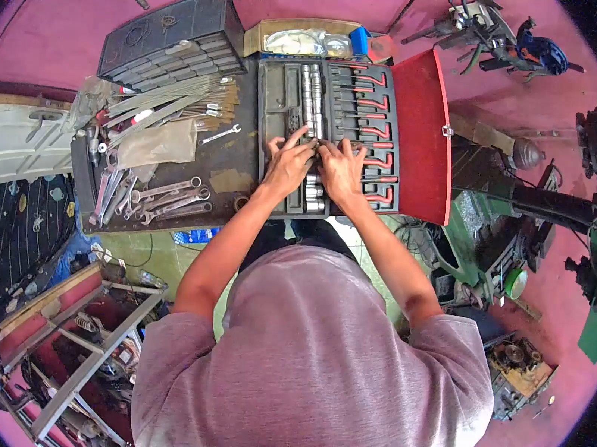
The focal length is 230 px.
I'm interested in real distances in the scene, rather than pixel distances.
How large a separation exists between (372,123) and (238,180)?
0.34 m

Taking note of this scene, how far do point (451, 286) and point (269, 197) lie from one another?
155.4 centimetres

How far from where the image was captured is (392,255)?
0.38 metres

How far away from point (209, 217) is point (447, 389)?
1.873 feet

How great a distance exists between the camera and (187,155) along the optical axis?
484mm

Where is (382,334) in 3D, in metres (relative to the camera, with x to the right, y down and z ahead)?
(0.094, 0.122, 0.221)

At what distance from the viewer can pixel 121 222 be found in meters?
0.53

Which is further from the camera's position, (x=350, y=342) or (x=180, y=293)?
(x=180, y=293)

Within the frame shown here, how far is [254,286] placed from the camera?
14.65 inches

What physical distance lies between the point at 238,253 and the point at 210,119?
0.33m

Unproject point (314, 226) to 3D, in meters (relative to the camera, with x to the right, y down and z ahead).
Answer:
(0.062, 0.012, 0.889)

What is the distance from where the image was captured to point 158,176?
514 millimetres

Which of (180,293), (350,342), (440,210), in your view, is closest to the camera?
(350,342)

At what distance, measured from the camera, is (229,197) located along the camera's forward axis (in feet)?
1.75

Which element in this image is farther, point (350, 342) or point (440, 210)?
point (440, 210)

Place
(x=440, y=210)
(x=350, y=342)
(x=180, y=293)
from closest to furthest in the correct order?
1. (x=350, y=342)
2. (x=180, y=293)
3. (x=440, y=210)

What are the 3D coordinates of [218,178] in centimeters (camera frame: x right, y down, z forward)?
(-18.9, -10.9, 51.8)

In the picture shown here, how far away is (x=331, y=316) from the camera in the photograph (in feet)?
0.83

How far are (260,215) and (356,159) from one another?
0.22m

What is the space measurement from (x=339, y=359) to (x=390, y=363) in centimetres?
5.0

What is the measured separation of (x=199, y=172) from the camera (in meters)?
0.52

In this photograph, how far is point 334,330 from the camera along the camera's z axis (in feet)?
0.73
